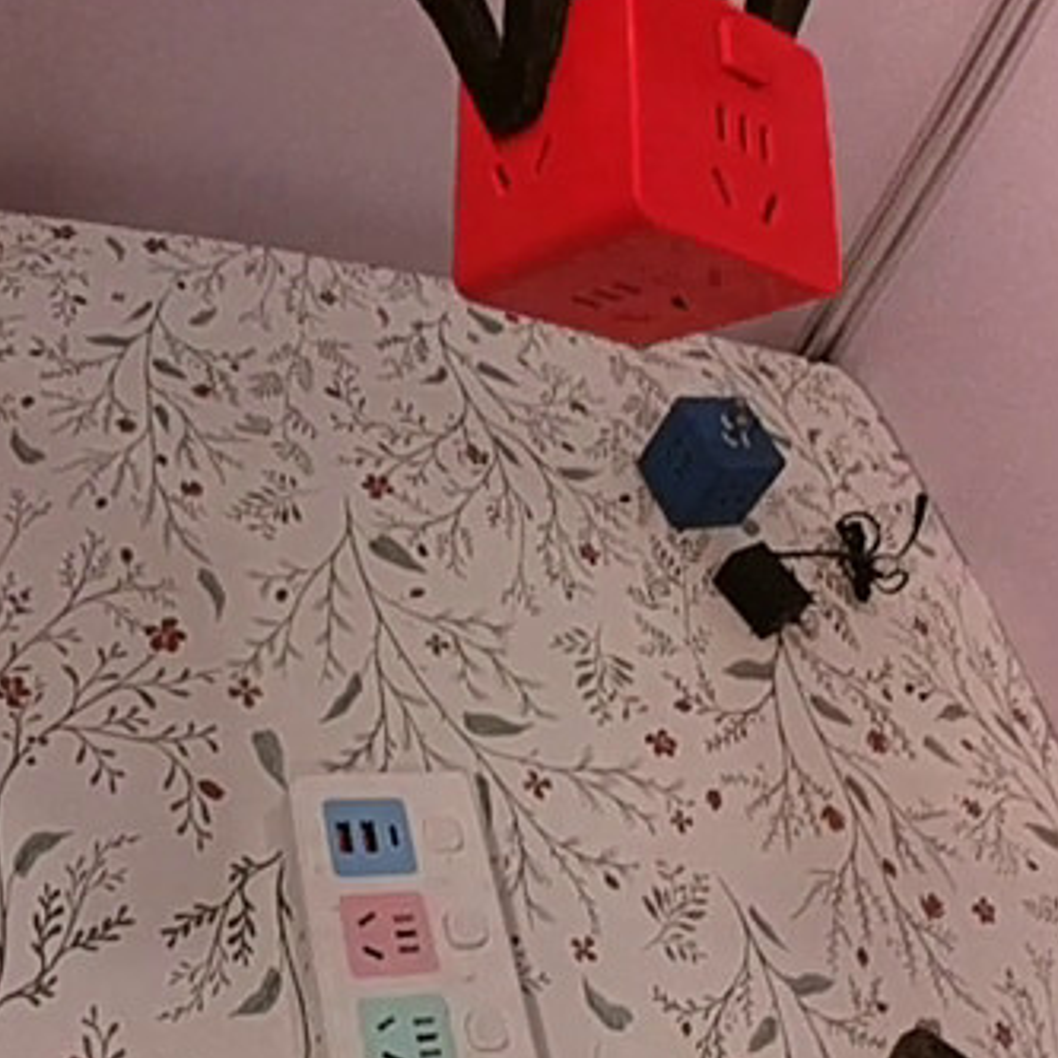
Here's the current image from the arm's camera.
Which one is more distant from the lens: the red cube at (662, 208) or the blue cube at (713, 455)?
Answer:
the blue cube
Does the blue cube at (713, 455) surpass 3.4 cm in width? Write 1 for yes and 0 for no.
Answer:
1
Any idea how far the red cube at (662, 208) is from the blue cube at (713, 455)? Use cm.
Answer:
45.7 cm
